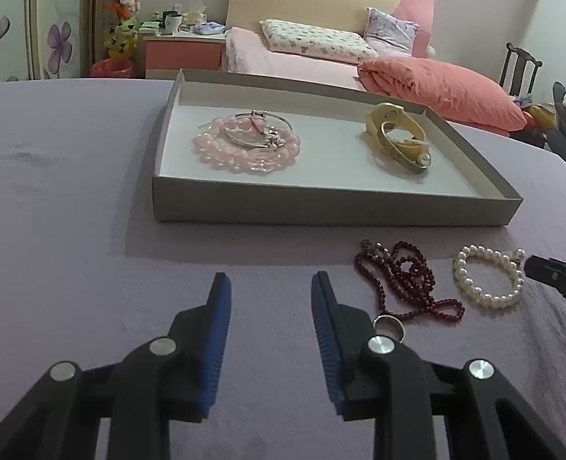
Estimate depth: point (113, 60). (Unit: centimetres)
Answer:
163.3 cm from the camera.
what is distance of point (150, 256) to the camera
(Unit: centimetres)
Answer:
18.8 cm.
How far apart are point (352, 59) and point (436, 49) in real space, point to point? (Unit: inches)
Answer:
Somewhere around 43.9 in.
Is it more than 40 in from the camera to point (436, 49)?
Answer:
Yes
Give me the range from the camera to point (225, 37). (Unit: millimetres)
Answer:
It's roughly 1703 mm from the lens.
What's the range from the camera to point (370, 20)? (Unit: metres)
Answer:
That's 1.893 m.
